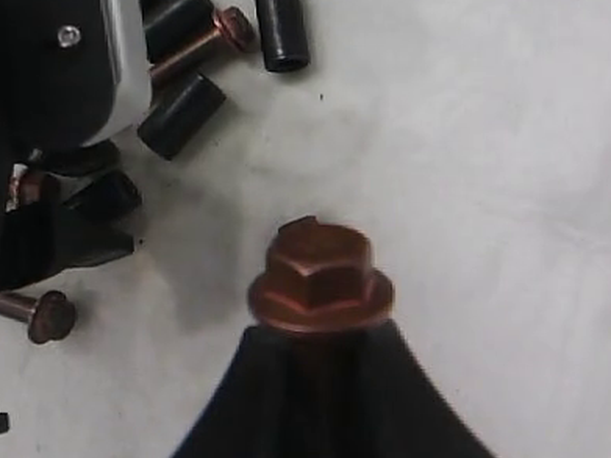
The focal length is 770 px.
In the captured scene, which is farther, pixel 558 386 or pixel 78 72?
pixel 558 386

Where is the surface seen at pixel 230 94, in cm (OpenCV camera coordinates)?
(-2.9, -5.2, 29.2)

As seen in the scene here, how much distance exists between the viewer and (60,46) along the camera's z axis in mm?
166

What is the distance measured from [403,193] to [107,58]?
0.458ft

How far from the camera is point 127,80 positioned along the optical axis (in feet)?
0.545

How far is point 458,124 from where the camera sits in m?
0.273

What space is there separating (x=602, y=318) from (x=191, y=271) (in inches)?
5.80

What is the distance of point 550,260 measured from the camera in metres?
0.265

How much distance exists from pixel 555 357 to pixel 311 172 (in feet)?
0.348

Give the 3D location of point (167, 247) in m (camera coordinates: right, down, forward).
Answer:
(-0.053, 0.007, 0.295)

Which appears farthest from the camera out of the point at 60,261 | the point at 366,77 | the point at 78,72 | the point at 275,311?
the point at 366,77

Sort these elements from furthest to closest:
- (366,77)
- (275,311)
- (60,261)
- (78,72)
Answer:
(366,77) → (60,261) → (78,72) → (275,311)

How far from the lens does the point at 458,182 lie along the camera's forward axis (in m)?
0.272

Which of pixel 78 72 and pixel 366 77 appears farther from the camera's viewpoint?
pixel 366 77

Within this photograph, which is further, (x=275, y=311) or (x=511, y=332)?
(x=511, y=332)

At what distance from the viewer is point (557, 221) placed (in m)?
0.265

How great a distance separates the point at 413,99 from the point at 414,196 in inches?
1.41

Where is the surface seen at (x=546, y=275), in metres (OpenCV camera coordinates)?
(0.083, 0.016, 0.265)

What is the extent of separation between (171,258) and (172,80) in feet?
0.226

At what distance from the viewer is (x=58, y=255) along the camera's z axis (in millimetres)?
236

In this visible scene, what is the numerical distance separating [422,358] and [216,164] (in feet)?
0.343

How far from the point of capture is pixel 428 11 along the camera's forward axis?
27.6 cm

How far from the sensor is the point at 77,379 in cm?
30.1
